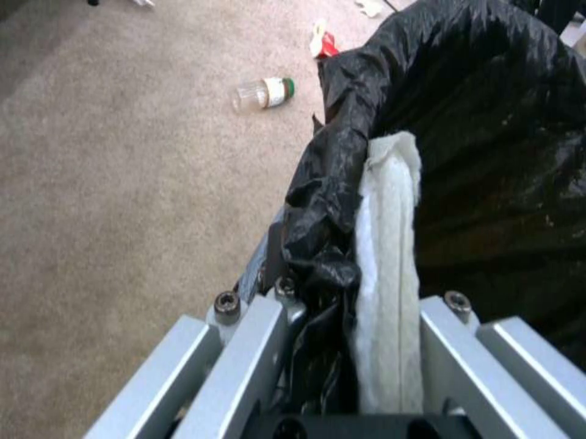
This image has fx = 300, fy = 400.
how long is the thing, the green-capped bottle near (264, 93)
Roughly 0.162 metres at its longest.

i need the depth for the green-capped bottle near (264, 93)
Maybe 0.733 metres.

